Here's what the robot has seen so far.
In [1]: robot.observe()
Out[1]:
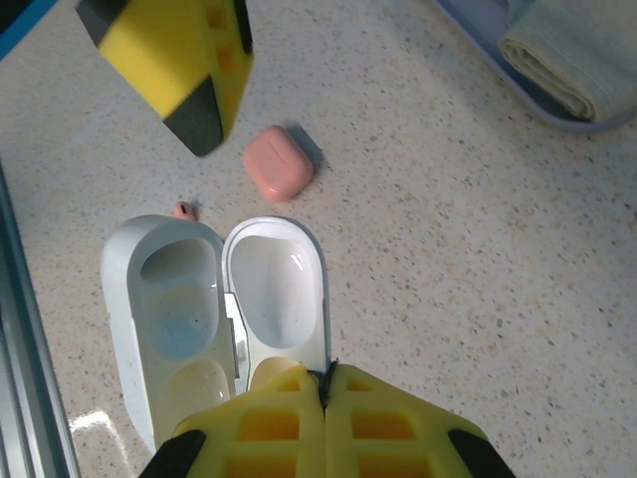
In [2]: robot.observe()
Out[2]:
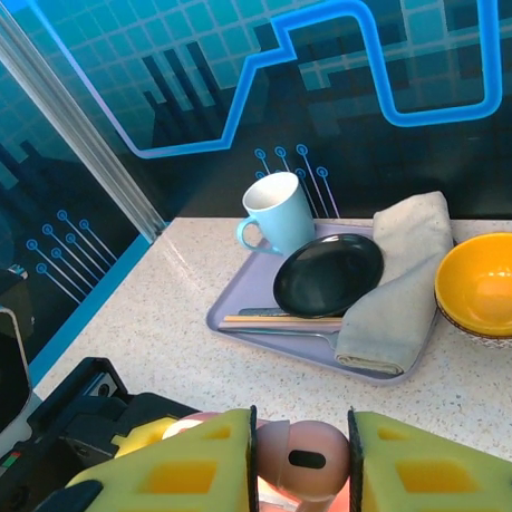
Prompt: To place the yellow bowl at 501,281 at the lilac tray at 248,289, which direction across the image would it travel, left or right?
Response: left

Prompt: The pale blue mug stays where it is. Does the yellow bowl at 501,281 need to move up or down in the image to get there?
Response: up

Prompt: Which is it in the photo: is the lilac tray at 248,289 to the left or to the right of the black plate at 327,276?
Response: left

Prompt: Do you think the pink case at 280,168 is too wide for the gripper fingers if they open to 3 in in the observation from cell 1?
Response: no

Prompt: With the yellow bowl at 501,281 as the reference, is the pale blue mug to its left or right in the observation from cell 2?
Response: left

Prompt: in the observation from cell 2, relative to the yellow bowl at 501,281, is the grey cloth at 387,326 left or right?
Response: left

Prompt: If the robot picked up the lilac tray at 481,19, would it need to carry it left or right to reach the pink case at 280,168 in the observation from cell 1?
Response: left

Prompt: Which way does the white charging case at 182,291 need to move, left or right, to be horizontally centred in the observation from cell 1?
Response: right

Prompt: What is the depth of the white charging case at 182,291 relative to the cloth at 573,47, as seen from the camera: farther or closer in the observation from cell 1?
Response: closer

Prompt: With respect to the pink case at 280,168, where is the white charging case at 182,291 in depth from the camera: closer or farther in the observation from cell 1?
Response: closer

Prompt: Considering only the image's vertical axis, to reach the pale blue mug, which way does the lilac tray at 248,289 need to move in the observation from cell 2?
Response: up

